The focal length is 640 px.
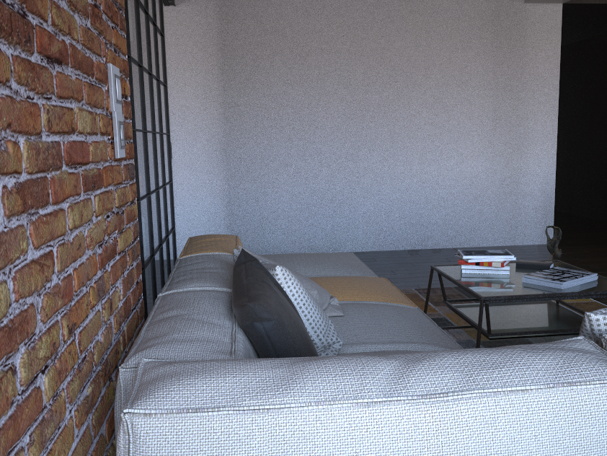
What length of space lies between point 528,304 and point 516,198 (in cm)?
330

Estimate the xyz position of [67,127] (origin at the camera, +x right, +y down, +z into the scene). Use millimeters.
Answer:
(-481, -205, 1321)

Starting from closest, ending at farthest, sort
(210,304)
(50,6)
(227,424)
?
(227,424) → (50,6) → (210,304)

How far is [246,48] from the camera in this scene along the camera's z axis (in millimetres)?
6099

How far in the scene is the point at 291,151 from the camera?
20.6 ft

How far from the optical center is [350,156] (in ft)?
20.8

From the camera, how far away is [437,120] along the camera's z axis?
6375 millimetres

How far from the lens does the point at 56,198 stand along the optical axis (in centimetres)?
122

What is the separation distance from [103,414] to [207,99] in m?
4.91

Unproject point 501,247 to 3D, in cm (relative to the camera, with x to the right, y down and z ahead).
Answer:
(203, 20, 650)

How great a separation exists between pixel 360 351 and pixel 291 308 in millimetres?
415

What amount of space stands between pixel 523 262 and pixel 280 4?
12.3 ft

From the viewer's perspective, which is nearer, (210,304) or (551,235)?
(210,304)

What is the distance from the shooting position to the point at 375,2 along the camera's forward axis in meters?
6.16

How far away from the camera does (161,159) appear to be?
4.66 m

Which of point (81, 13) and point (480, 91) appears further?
point (480, 91)

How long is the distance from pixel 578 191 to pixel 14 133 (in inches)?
357

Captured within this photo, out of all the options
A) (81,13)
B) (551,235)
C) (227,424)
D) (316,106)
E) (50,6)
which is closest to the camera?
(227,424)

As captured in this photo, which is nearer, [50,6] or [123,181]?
[50,6]

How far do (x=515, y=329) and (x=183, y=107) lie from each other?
13.4ft

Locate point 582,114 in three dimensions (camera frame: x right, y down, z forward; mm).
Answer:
(3868, -1576, 8828)

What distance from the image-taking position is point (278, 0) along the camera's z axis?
6.07m

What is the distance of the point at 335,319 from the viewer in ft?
8.11
